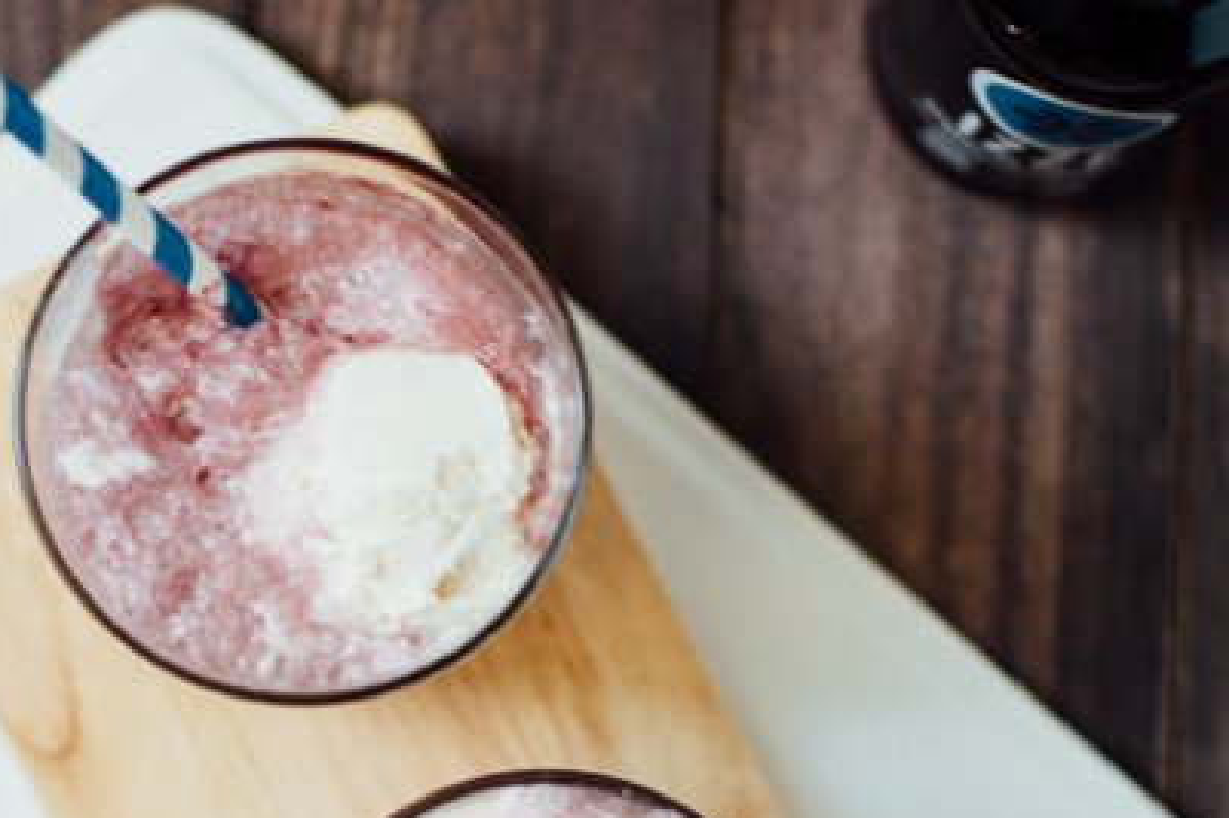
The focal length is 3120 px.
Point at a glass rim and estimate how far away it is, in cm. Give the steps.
Position in the image: (430, 185)
Edge pixels: (62, 577), (547, 271)
Size in pixels = sqrt((547 - 62)^2 + (577 - 271)^2) = 573 px
Physical size ≈ 9.0 cm
Distance from the camera = focal length * physical size / size in pixels = 3120 * 9.0 / 573 = 49.0 cm
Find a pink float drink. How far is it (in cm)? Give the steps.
Position in the image: (308, 424)
Edge pixels: (44, 534), (565, 314)
Size in pixels = sqrt((565 - 44)^2 + (534 - 314)^2) = 566 px
Physical size ≈ 8.7 cm
Distance from the camera = focal length * physical size / size in pixels = 3120 * 8.7 / 566 = 48.0 cm
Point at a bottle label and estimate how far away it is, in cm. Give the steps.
Position in the image: (1058, 117)
Edge pixels: (973, 96), (1160, 133)
Size in pixels = sqrt((1160 - 973)^2 + (133 - 96)^2) = 191 px
Physical size ≈ 3.2 cm
Distance from the camera = focal length * physical size / size in pixels = 3120 * 3.2 / 191 = 52.3 cm
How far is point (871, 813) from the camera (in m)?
0.56
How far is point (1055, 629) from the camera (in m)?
0.58
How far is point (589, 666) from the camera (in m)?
0.53
